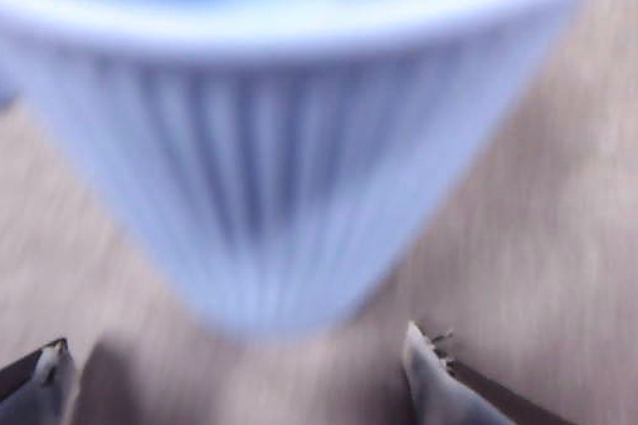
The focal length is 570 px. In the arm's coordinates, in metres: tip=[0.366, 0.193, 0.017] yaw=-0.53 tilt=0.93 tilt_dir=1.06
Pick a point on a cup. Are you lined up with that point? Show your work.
Cup: pixel (261, 199)
Spot straight below the gripper: (244, 356)
Offset right in the picture ≈ 0.003 m
Offset up in the picture ≈ -0.007 m (measured in the arm's xy plane; from this camera angle, the point appears above the landing spot)
Picture right, in the arm's axes = (cos(yaw), sin(yaw)) = (cos(-0.53), sin(-0.53)) = (0.863, -0.506)
Picture up, in the arm's axes = (-sin(yaw), cos(yaw)) = (0.506, 0.863)
Move = offset right × picture right + offset up × picture up = 0.003 × (0.863, -0.506) + (-0.007) × (0.506, 0.863) = (-0.001, -0.008) m
New position = tip + move = (0.366, 0.193) + (-0.001, -0.008) = (0.365, 0.185) m
Length of the move = √((-0.001)² + (-0.008)²) = 0.008 m
Lined up (within 0.02 m)? 0.008 < 0.02, so yes
